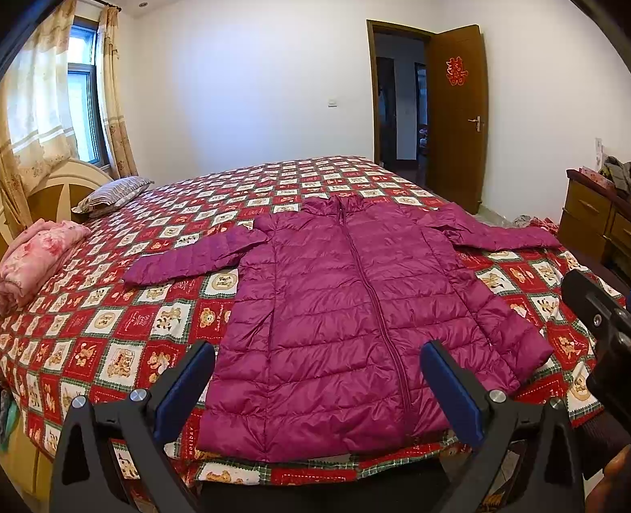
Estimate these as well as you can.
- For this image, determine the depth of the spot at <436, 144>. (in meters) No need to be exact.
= 2.46
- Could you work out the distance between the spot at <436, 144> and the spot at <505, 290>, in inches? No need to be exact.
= 108
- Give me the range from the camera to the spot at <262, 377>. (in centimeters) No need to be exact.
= 27
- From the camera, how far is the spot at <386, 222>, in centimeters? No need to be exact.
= 58
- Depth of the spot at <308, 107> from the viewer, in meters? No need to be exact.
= 2.13
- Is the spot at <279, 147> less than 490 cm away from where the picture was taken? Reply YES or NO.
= YES
